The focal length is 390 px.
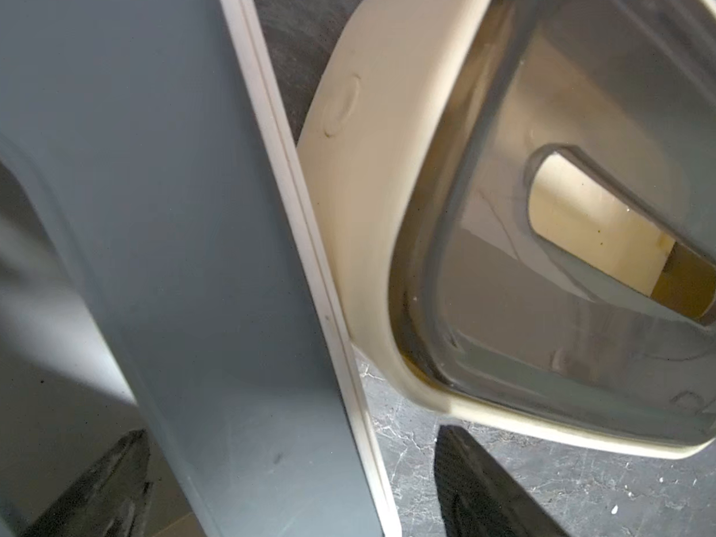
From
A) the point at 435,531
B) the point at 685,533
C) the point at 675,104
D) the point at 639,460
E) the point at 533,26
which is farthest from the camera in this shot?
the point at 685,533

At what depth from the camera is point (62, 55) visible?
5.5 cm

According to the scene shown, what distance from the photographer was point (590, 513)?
0.313 metres

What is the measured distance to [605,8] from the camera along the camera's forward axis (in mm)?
99

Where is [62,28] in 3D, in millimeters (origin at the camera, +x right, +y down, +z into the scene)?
(-49, -37, 54)

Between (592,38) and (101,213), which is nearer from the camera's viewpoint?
(101,213)

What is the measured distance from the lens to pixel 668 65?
0.117 meters

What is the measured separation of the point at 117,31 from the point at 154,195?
26 millimetres

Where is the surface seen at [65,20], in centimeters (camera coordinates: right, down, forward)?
(-4.8, -3.8, 5.4)

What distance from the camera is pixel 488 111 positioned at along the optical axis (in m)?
0.087

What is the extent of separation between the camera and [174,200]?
0.067m

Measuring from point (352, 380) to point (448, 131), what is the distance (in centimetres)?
5.6

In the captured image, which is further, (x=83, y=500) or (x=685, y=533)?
(x=685, y=533)

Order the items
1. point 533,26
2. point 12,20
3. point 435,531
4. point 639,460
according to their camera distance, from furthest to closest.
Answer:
point 639,460, point 435,531, point 533,26, point 12,20

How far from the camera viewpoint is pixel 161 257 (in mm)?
69

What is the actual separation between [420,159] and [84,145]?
0.064 metres

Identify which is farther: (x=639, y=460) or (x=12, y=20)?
(x=639, y=460)

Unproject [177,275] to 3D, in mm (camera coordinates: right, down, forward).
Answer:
(-35, 1, 70)

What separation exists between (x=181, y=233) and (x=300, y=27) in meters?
0.095

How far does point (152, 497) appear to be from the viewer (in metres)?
0.094

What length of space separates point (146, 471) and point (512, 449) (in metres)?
0.216

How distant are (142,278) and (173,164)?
0.070ft

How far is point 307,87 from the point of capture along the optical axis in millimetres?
135
